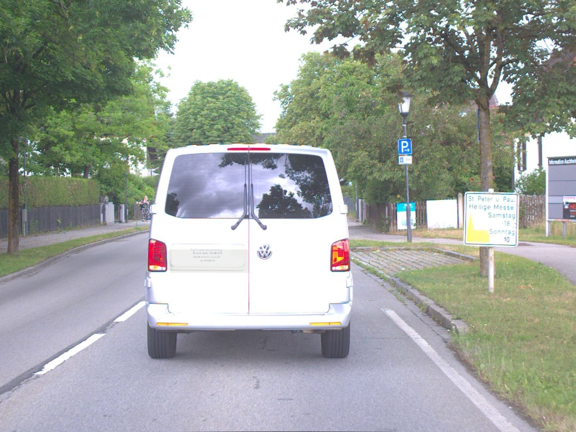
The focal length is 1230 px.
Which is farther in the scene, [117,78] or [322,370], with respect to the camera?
[117,78]

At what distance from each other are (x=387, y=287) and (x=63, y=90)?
12609 mm

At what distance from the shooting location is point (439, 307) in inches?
631

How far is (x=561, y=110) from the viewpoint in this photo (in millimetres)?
17988

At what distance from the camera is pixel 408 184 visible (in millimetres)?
40923

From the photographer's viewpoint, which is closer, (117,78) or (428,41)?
(428,41)

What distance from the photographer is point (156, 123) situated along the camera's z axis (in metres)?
61.2

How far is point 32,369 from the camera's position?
1086cm

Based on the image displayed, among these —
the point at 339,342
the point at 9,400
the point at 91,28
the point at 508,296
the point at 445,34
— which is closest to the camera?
the point at 9,400

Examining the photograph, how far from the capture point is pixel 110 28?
22.8 metres

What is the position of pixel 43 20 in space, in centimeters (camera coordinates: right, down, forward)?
(-424, -338, 2141)

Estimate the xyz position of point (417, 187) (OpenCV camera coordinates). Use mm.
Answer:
(4229, -916, 40479)

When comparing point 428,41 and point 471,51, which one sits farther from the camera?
point 471,51

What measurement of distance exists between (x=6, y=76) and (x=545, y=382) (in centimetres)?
2196

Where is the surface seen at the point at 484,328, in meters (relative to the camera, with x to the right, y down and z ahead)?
(2.12, 1.21, 13.30)

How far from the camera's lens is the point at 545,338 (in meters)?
12.3

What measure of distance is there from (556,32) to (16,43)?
29.1 ft

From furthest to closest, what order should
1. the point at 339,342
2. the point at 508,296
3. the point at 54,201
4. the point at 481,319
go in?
the point at 54,201, the point at 508,296, the point at 481,319, the point at 339,342

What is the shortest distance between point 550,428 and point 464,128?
31933 mm

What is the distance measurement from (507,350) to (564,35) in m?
7.60

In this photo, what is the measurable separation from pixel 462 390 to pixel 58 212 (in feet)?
140

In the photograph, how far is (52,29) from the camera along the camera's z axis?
22203mm

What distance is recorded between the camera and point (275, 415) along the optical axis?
8626 mm
